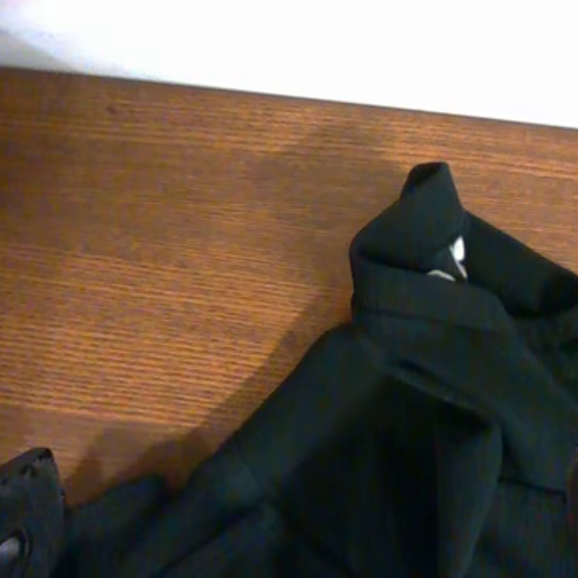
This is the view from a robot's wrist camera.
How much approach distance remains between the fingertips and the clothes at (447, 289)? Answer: ~11.3 centimeters.
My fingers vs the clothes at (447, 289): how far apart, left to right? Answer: Right: 5.1 centimeters.
